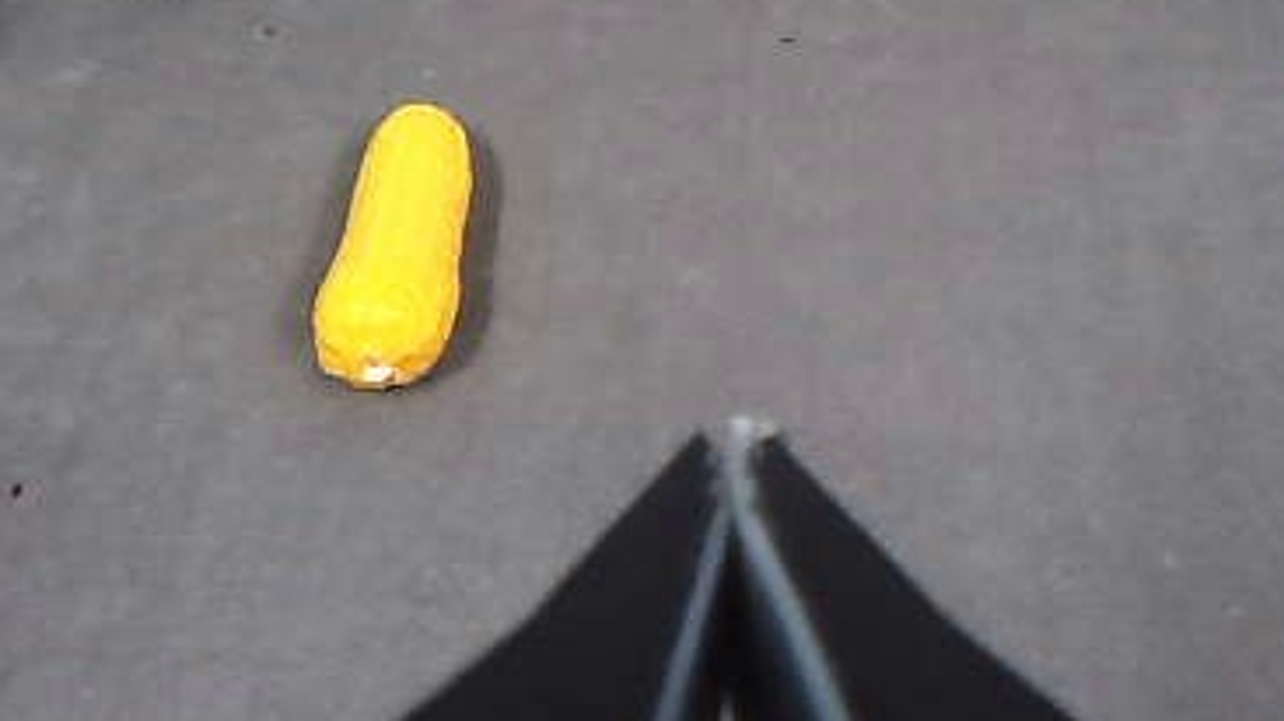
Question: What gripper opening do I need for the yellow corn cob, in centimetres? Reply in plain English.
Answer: To fit around the yellow corn cob, the fingers should spread 4.4 cm.

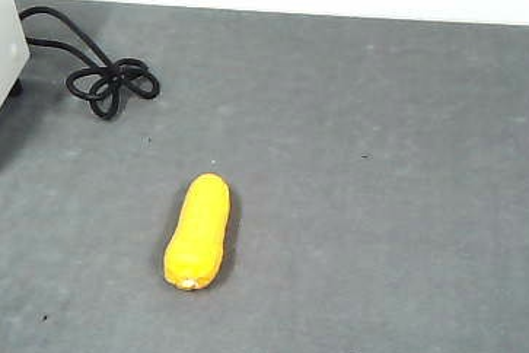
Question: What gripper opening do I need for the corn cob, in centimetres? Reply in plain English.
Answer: To fit around the corn cob, the fingers should spread 4.5 cm.

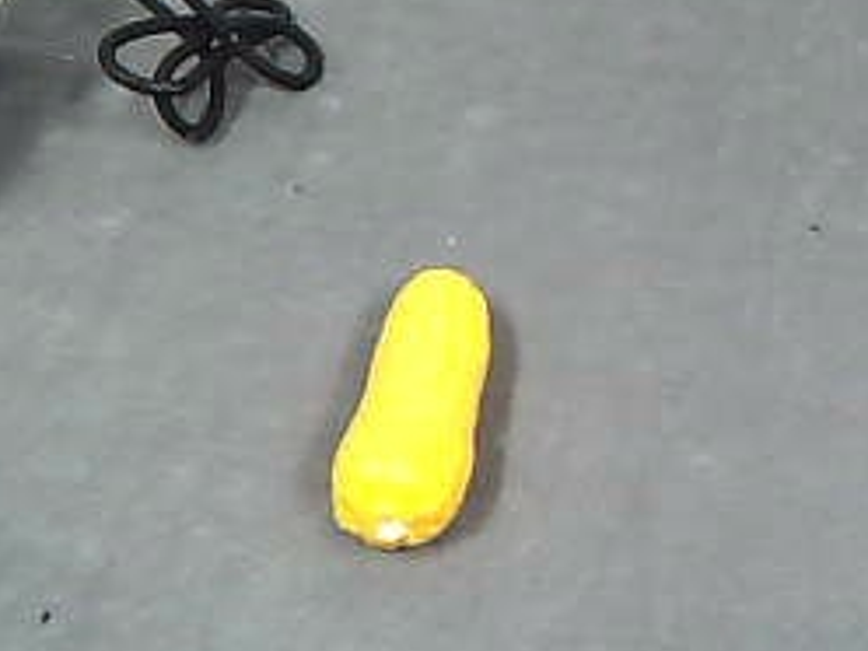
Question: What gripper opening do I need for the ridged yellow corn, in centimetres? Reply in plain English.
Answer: To fit around the ridged yellow corn, the fingers should spread 4.4 cm.

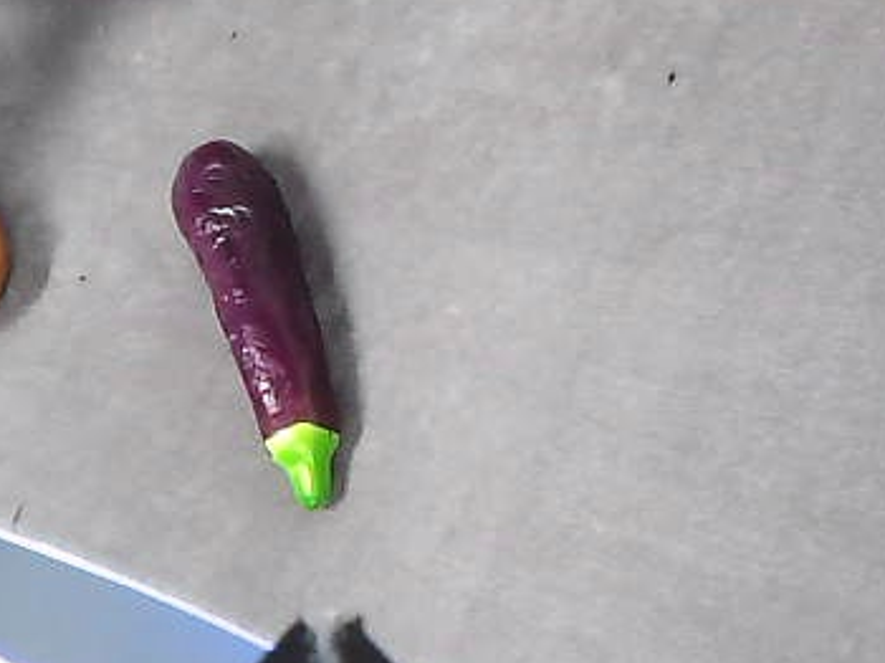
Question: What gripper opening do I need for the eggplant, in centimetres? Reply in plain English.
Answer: To fit around the eggplant, the fingers should spread 3.8 cm.

